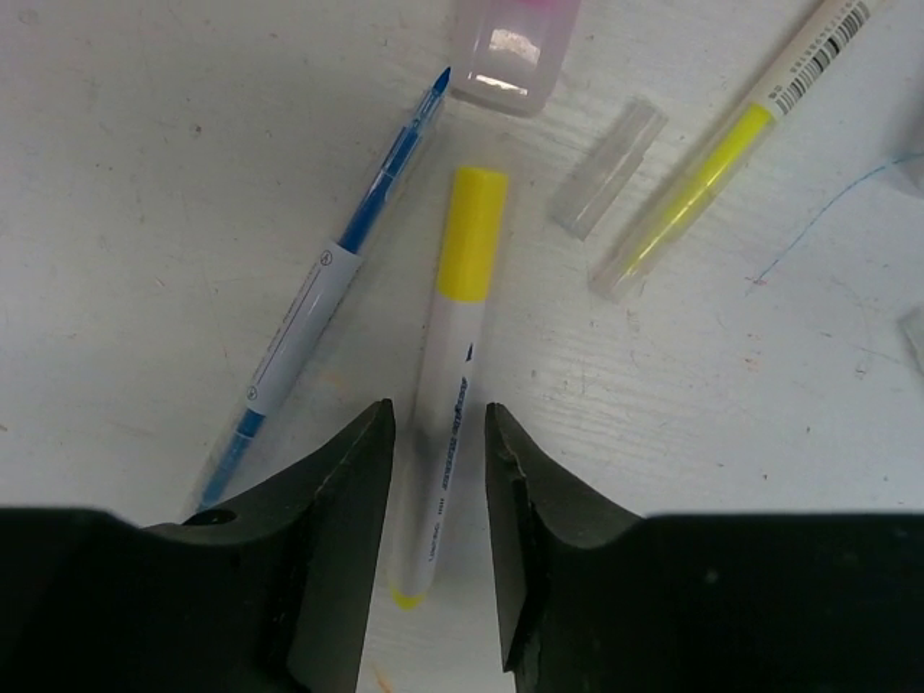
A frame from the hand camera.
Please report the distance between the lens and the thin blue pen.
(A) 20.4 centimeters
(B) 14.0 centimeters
B
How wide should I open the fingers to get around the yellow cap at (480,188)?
1.2 centimeters
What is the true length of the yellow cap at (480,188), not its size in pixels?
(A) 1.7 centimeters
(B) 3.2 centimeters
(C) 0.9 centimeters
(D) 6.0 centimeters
B
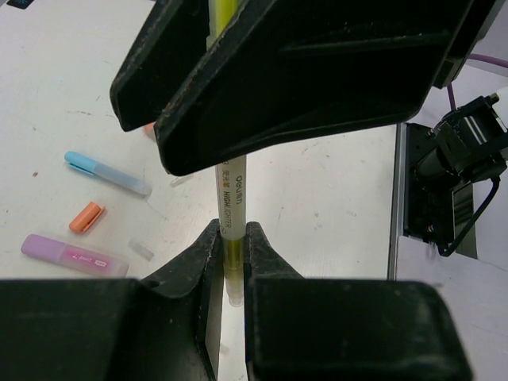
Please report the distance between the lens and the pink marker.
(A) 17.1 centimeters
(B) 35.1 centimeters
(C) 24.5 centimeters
B
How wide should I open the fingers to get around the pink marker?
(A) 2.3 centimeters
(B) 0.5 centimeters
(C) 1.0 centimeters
A
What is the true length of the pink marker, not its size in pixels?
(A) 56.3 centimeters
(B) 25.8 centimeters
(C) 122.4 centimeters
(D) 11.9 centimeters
D
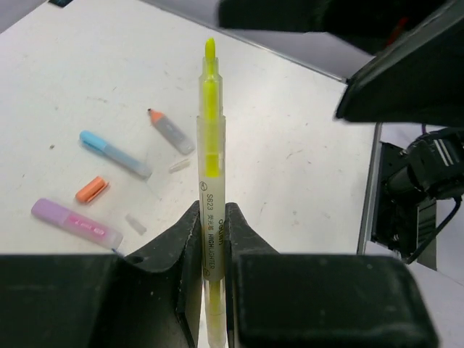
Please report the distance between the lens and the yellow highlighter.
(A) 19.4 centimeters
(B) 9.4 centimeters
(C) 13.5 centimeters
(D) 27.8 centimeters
B
